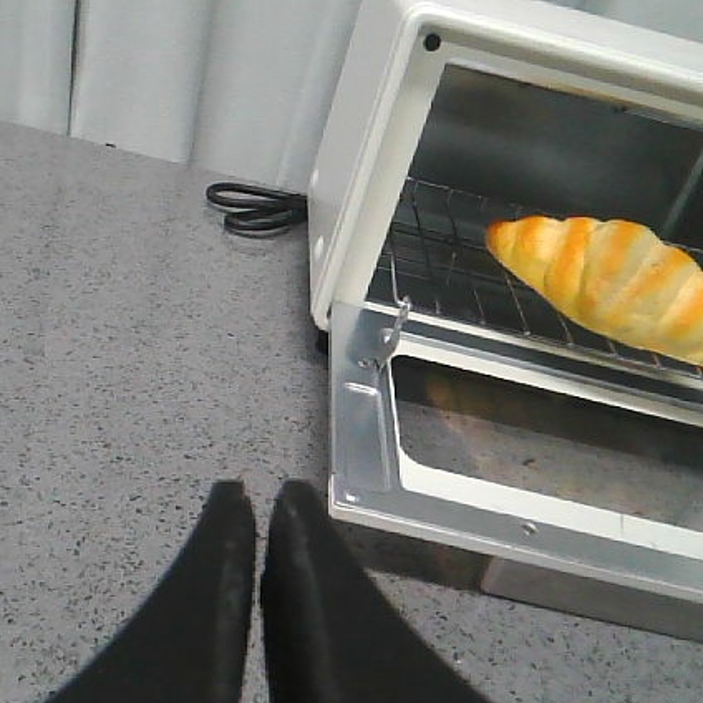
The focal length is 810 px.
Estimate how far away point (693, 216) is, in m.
0.604
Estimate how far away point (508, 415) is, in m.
0.473
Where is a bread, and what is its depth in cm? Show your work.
Position in the image: (609, 276)
Edge pixels: (612, 338), (660, 240)
Span in pixels = √((660 - 612)² + (338 - 240)²) = 109 px
Real span ≈ 5.7 cm
Distance from the camera = focal length · real span / span in pixels = 810 · 5.7 / 109 = 42.4 cm
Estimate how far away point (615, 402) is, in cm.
44.3
